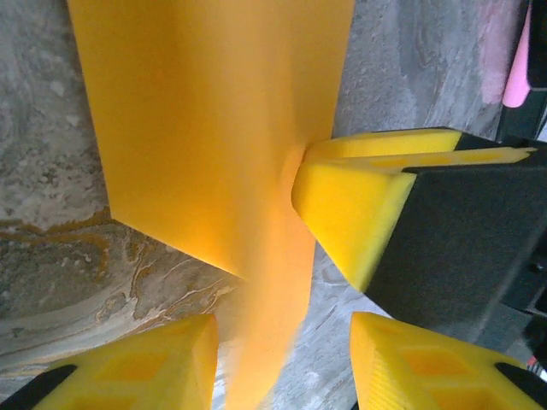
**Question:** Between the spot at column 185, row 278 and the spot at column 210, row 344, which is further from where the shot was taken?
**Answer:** spot at column 185, row 278

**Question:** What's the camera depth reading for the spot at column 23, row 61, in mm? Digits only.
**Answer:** 62

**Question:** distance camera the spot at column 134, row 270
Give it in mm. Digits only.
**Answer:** 97

